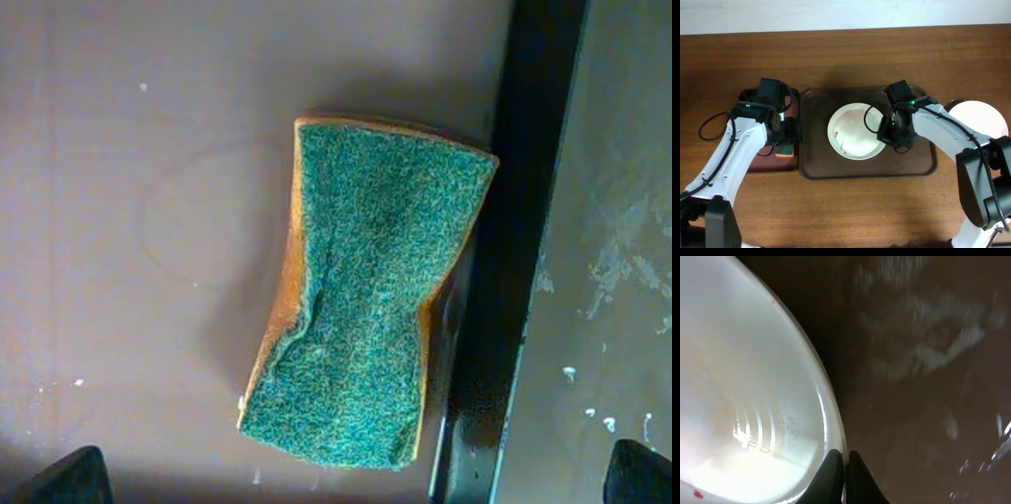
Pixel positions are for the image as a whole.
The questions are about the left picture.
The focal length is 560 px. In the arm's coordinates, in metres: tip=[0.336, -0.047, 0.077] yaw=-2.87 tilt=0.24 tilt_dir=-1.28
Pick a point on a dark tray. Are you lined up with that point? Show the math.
Dark tray: at (518, 225)
Going straight down, the gripper lands at: (361, 360)
Offset right in the picture ≈ 0.043 m
Offset up in the picture ≈ 0.035 m
Picture right, in the arm's axes = (cos(yaw), sin(yaw)) = (cos(-2.87), sin(-2.87)) = (-0.963, -0.268)
Picture up, in the arm's axes = (-sin(yaw), cos(yaw)) = (0.268, -0.963)
Move = offset right * picture right + offset up * picture up = 0.043 * (-0.963, -0.268) + 0.035 * (0.268, -0.963) = (-0.032, -0.045) m
Goal = tip + move = (0.336, -0.047) + (-0.032, -0.045) = (0.304, -0.092) m
Length of the move = sqrt((-0.032)^2 + (-0.045)^2) = 0.055 m
Lined up (within 0.02 m)? 0.055 >= 0.02, so no
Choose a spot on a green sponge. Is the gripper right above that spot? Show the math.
Green sponge: at (363, 294)
Going straight down, the gripper lands at: (361, 360)
Offset right in the picture ≈ 0.000 m
Offset up in the picture ≈ 0.019 m
Picture right, in the arm's axes = (cos(yaw), sin(yaw)) = (cos(-2.87), sin(-2.87)) = (-0.963, -0.268)
Picture up, in the arm's axes = (-sin(yaw), cos(yaw)) = (0.268, -0.963)
Move = offset right * picture right + offset up * picture up = 0.000 * (-0.963, -0.268) + 0.019 * (0.268, -0.963) = (0.005, -0.018) m
Goal = tip + move = (0.336, -0.047) + (0.005, -0.018) = (0.341, -0.065) m
Length of the move = sqrt(0.005^2 + (-0.018)^2) = 0.019 m
Lined up (within 0.02 m)? 0.019 < 0.02, so yes
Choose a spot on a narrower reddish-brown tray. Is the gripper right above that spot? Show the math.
Narrower reddish-brown tray: at (71, 225)
Going straight down, the gripper lands at: (361, 360)
Offset right in the picture ≈ -0.090 m
Offset up in the picture ≈ 0.031 m
Picture right, in the arm's axes = (cos(yaw), sin(yaw)) = (cos(-2.87), sin(-2.87)) = (-0.963, -0.268)
Picture up, in the arm's axes = (-sin(yaw), cos(yaw)) = (0.268, -0.963)
Move = offset right * picture right + offset up * picture up = -0.090 * (-0.963, -0.268) + 0.031 * (0.268, -0.963) = (0.095, -0.006) m
Goal = tip + move = (0.336, -0.047) + (0.095, -0.006) = (0.431, -0.053) m
Length of the move = sqrt(0.095^2 + (-0.006)^2) = 0.095 m
Lined up (within 0.02 m)? 0.095 >= 0.02, so no
